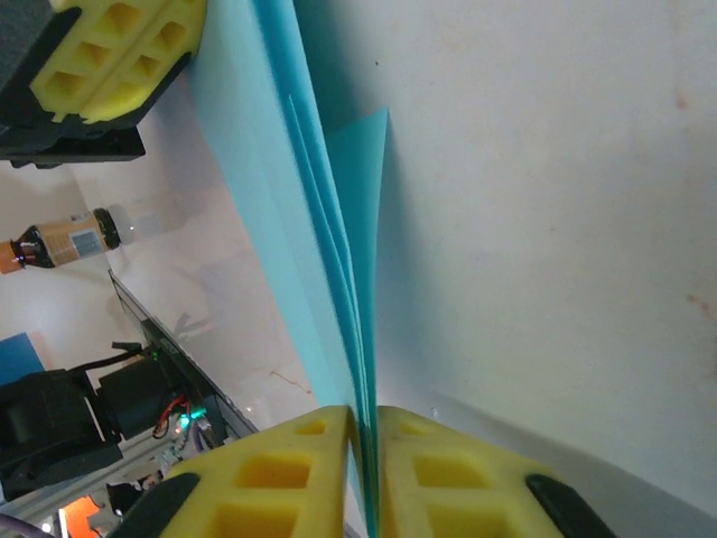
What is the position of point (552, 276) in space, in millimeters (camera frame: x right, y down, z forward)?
(32, 1, 70)

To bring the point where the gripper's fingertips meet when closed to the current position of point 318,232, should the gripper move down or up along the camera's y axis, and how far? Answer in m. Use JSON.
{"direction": "up", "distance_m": 0.042}

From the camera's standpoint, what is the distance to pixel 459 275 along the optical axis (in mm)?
87

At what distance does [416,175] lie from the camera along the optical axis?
8.6 centimetres

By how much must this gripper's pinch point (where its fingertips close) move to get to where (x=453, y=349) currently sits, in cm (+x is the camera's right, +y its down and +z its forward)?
(2.0, -1.6, 0.3)

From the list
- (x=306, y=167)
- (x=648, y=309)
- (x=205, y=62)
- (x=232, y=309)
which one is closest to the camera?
(x=648, y=309)

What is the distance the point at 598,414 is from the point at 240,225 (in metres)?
0.137

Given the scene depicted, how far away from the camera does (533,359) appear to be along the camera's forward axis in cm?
7.9

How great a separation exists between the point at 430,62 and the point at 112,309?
0.721 m

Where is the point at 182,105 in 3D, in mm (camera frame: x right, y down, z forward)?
(-70, -65, 175)

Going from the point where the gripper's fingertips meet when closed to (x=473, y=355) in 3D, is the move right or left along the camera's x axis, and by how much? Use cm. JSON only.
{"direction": "right", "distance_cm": 2.3}

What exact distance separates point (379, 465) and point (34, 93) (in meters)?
0.124

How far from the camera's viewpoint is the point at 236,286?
0.201 metres

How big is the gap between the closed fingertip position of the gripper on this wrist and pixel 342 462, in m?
0.022

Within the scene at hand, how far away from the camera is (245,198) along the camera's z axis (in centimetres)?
15.3

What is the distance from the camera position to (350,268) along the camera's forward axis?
93mm

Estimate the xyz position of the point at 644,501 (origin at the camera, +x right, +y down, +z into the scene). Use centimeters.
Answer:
(4.7, 3.8, 7.2)

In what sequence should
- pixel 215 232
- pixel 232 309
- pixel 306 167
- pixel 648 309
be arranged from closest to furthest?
pixel 648 309, pixel 306 167, pixel 215 232, pixel 232 309

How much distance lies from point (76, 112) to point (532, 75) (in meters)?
0.129

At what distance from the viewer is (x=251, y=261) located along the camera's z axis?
6.93 inches

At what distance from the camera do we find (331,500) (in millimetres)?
59

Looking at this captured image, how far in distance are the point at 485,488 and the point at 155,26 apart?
0.134 m

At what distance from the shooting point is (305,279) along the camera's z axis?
13.8 cm

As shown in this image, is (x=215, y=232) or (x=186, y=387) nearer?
(x=215, y=232)

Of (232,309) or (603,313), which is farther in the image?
(232,309)

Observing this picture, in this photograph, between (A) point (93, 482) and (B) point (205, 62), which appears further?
(A) point (93, 482)

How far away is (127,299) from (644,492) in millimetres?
646
